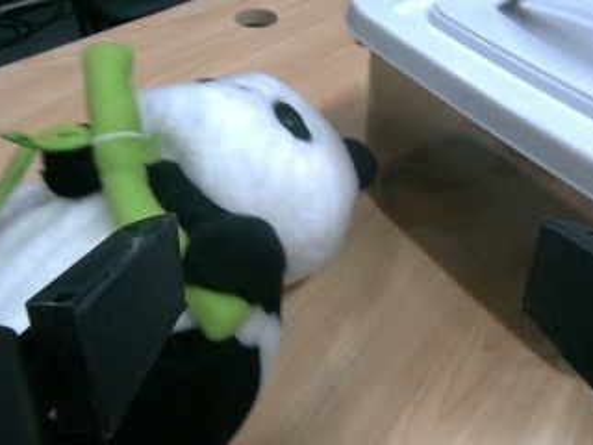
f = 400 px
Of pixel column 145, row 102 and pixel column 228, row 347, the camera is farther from pixel column 145, row 102.
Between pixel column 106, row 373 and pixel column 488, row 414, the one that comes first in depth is pixel column 106, row 373.
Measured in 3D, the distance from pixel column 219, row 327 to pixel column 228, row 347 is 0.9 centimetres.
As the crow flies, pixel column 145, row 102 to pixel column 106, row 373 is 15.0 centimetres.
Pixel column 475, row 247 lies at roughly 23.1 centimetres from the camera.
